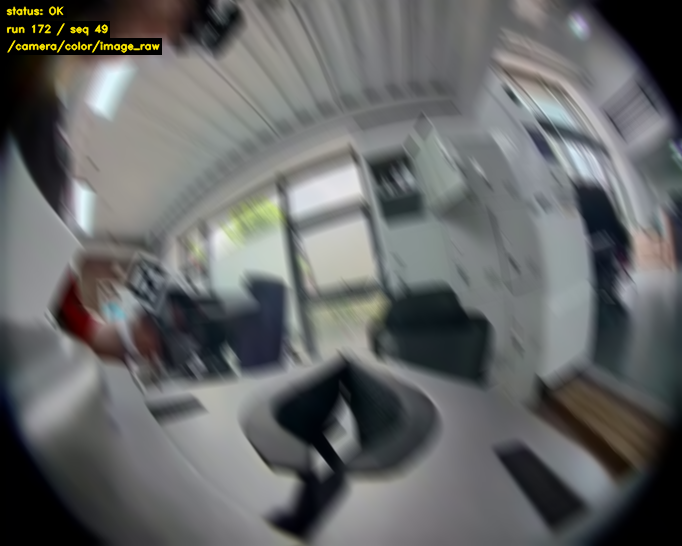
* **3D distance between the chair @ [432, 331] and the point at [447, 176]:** 26.2 inches
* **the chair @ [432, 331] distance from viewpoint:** 24.5 inches
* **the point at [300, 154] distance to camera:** 58.1 inches
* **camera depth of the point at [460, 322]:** 21.2 inches
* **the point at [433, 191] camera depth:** 26.7 inches
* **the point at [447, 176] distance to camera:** 22.0 inches
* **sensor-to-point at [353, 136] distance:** 51.0 inches
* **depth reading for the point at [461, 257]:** 27.3 inches
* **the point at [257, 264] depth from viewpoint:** 75.0 inches
